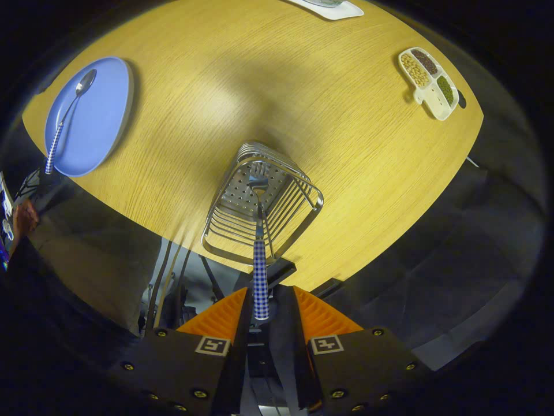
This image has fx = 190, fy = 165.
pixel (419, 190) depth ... 11.1 inches.
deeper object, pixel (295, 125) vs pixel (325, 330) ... Pixel (295, 125).
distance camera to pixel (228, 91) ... 6.6 inches.
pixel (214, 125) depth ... 7.4 inches.
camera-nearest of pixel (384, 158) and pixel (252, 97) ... Pixel (252, 97).
